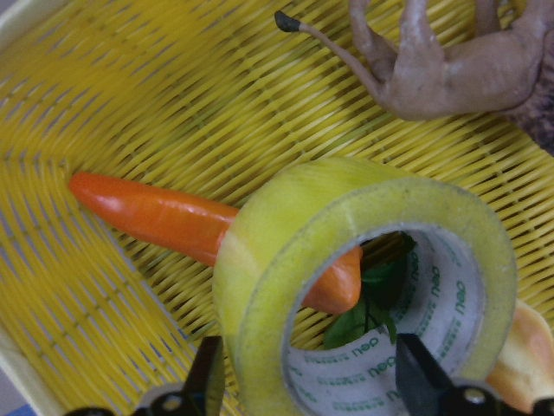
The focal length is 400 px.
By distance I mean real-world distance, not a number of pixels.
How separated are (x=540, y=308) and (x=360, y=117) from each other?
135 mm

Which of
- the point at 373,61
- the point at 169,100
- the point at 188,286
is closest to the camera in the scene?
the point at 373,61

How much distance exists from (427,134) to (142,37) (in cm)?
13.3

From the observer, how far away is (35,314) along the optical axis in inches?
6.65

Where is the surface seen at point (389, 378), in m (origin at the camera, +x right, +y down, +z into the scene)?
(0.046, 0.073, 0.170)

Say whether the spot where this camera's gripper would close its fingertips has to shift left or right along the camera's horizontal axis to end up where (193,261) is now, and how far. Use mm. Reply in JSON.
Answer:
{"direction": "left", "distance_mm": 57}

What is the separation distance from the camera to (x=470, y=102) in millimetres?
159

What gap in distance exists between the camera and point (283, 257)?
0.121m

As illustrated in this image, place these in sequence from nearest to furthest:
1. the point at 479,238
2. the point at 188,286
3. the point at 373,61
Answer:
the point at 479,238
the point at 373,61
the point at 188,286

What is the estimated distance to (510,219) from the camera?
7.65 inches

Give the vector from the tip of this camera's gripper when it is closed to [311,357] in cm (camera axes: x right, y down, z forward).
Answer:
(0.2, 1.0, 2.4)

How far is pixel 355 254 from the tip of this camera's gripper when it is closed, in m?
0.046

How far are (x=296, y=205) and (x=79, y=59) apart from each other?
10.8 cm

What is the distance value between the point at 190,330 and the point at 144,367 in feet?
0.097

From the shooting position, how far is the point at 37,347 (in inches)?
6.49

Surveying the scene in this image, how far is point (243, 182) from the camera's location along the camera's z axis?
0.646ft

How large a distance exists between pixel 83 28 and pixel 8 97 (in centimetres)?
4.3

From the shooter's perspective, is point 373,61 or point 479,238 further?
point 373,61

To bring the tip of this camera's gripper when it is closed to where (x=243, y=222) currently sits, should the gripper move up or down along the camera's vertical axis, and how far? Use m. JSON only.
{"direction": "up", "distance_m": 0.053}

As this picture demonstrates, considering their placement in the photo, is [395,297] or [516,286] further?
[395,297]

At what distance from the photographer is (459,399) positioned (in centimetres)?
10.5

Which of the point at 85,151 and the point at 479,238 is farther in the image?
the point at 85,151

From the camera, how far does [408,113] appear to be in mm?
165

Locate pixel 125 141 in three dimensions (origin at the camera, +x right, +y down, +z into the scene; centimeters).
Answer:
(-7.7, -3.1, 19.5)

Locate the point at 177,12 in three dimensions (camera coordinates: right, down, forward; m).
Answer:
(-0.043, -0.079, 0.164)

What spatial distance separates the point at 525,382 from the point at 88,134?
0.233 meters

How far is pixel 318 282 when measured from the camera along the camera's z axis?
169 millimetres
